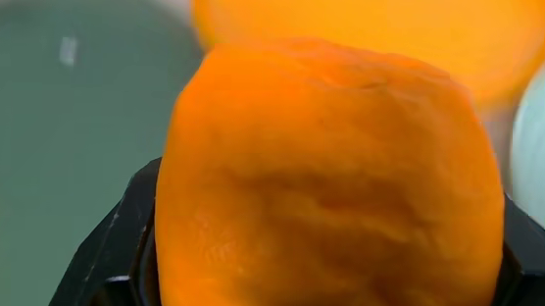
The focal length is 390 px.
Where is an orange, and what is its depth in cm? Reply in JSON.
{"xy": [325, 215], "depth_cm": 5.5}
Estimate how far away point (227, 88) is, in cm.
6.1
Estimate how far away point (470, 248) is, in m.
0.06
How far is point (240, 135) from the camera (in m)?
0.06
